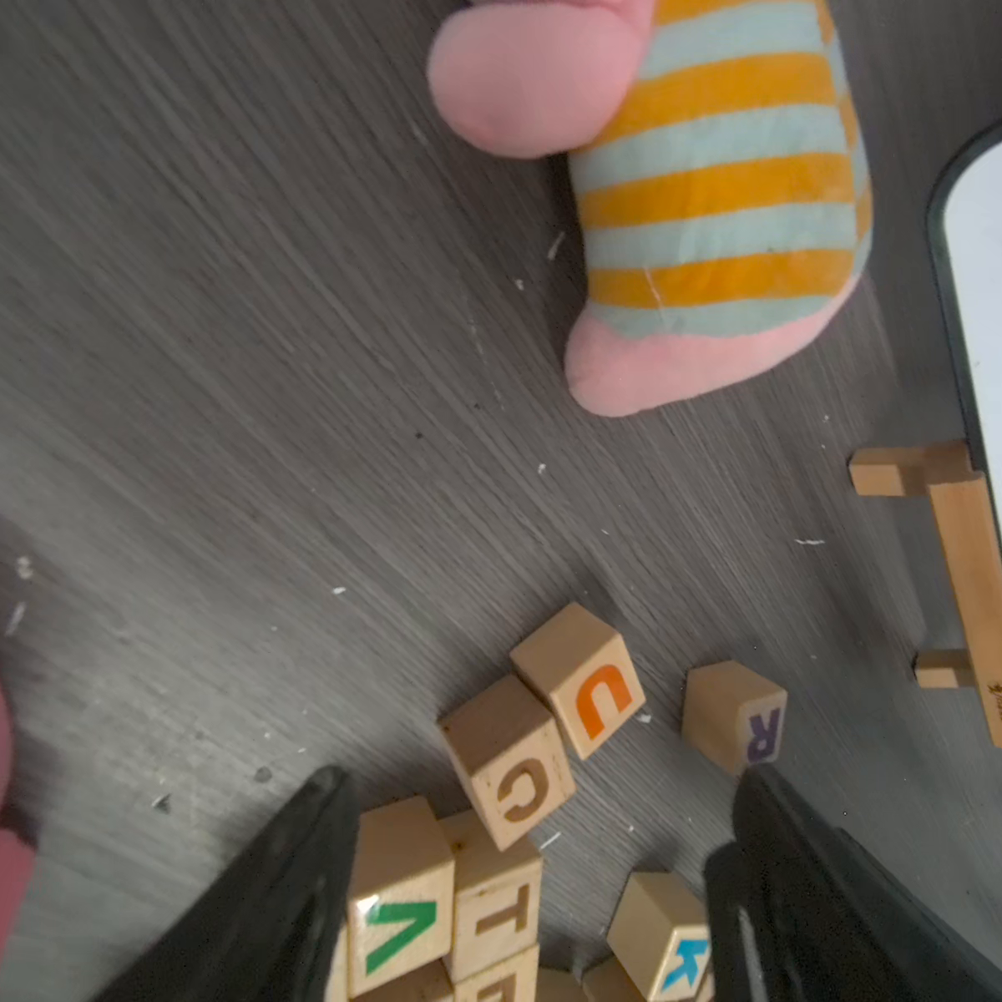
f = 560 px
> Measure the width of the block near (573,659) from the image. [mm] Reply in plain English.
The estimated width of the block near (573,659) is 30 mm.
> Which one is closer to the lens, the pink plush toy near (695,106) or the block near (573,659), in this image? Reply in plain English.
Of the pink plush toy near (695,106) and the block near (573,659), the camera is closer to the pink plush toy.
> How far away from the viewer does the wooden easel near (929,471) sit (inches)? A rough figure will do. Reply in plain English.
From the lens, the wooden easel near (929,471) is about 9 in away.
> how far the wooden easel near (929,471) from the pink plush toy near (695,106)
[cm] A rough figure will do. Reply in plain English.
The 3D distance between the wooden easel near (929,471) and the pink plush toy near (695,106) comes to 20 cm.
